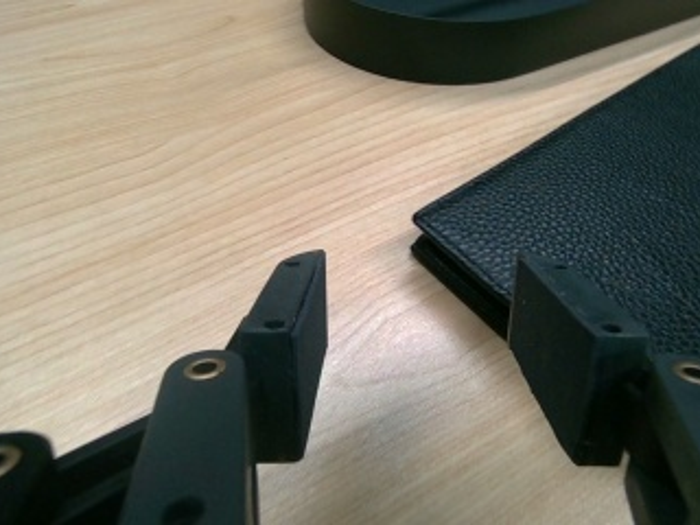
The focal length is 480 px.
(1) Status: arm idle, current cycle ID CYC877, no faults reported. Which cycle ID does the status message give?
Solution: CYC877
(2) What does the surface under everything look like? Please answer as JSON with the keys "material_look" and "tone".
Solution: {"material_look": "wood grain", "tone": "light"}
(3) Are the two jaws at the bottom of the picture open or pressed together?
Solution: The jaws are open, with a gap between them.
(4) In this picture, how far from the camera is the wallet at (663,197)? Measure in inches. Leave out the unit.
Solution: 6.2
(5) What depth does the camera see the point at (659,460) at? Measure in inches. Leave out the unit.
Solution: 2.4
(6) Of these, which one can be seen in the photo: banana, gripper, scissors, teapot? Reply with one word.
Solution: Gripper
